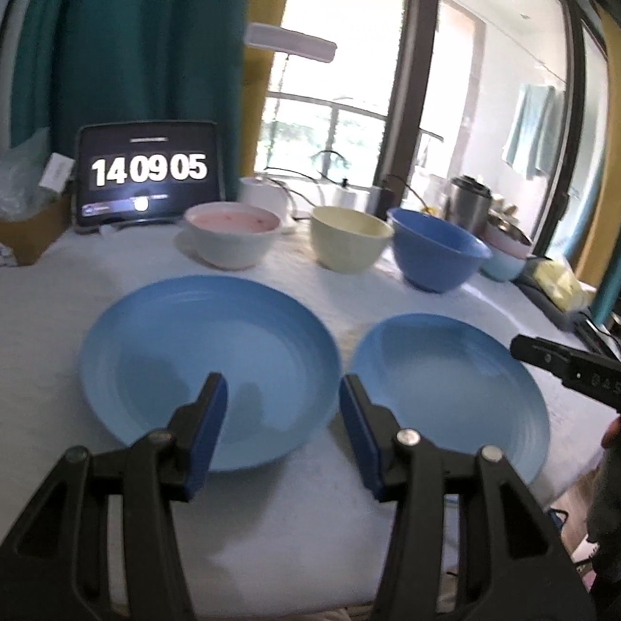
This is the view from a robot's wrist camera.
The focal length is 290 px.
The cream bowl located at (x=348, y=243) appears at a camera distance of 13.5 in.
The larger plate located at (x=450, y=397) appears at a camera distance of 8.7 in.
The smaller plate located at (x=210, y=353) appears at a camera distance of 9.1 in.
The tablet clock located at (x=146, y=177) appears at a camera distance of 15.6 in.
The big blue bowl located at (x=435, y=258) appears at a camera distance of 12.7 in.
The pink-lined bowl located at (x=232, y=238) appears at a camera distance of 11.6 in.
